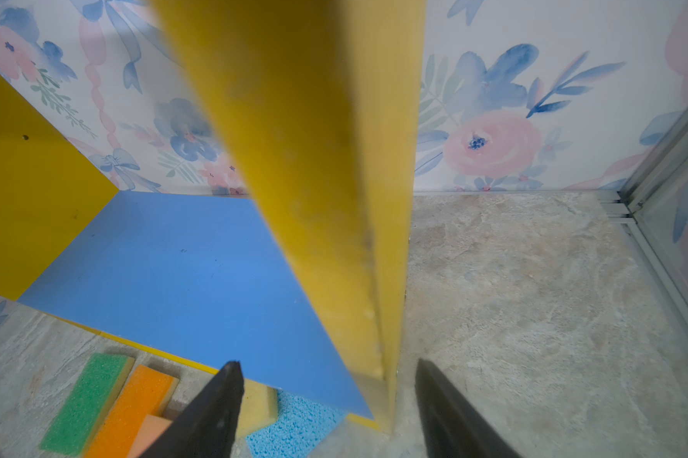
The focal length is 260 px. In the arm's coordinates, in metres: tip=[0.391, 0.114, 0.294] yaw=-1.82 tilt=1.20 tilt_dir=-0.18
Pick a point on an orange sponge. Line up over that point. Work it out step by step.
Orange sponge: at (148, 391)
Spot straight below the gripper: (371, 440)
Gap right in the picture ≈ -0.311 m
Gap up in the picture ≈ 0.060 m
Picture right, in the arm's axes = (cos(yaw), sin(yaw)) = (cos(-1.82), sin(-1.82)) = (-0.247, -0.969)
Picture up, in the arm's axes = (-sin(yaw), cos(yaw)) = (0.969, -0.247)
Move = gap right · picture right + gap up · picture up = -0.311 · (-0.247, -0.969) + 0.060 · (0.969, -0.247) = (0.135, 0.287) m
Goal = tip + move = (0.391, 0.114) + (0.135, 0.287) = (0.526, 0.401) m
Distance to move = √(0.135² + 0.287²) = 0.317 m
Lined up before moving (within 0.02 m)? 0.317 ≥ 0.02, so no
